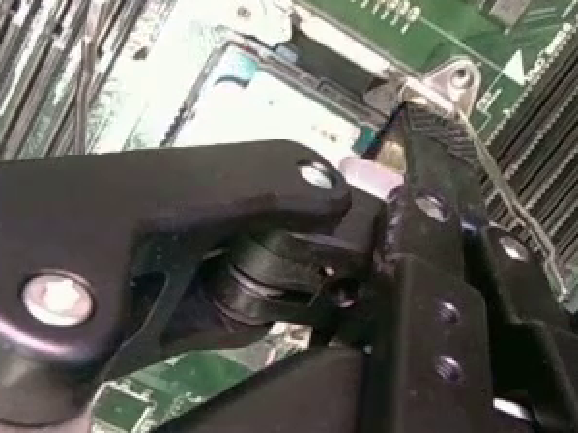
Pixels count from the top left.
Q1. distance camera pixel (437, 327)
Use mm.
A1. 91 millimeters.

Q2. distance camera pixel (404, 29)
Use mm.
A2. 177 millimeters.

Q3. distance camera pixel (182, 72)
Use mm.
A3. 185 millimeters.

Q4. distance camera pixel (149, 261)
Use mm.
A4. 92 millimeters.

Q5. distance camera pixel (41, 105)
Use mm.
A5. 191 millimeters.

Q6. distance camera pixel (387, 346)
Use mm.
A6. 86 millimeters.

